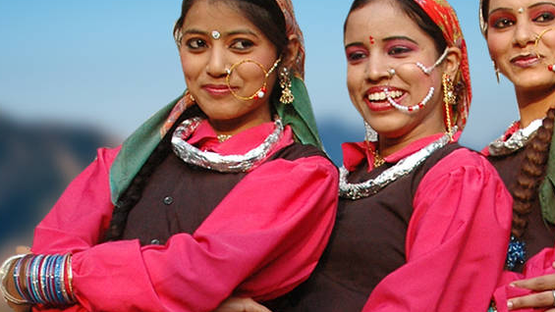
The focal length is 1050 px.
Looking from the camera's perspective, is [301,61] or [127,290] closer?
[127,290]

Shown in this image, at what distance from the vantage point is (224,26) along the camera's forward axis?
3309mm

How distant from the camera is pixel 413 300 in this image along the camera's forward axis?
2.93m

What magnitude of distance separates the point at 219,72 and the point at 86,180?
1.85 feet

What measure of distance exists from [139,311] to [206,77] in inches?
32.4

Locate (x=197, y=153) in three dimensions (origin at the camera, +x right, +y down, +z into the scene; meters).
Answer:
(-0.25, -0.01, 3.28)

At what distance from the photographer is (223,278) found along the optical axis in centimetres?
291

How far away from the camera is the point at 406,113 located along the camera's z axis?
3364 millimetres

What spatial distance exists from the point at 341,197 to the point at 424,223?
1.31 ft

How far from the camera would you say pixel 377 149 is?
355cm

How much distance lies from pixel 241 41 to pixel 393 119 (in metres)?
0.55

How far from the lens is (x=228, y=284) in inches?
115

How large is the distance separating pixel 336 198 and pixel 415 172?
0.88 ft

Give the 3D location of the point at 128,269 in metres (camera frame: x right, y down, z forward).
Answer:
(-0.41, 0.31, 2.90)

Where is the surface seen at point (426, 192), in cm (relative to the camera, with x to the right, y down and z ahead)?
(45, 11, 311)

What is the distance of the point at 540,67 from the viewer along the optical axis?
352 centimetres

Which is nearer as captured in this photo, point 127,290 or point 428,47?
point 127,290

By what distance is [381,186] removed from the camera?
10.8ft

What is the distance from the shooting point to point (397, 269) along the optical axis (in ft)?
10.1

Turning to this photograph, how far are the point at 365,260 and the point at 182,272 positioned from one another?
634 mm
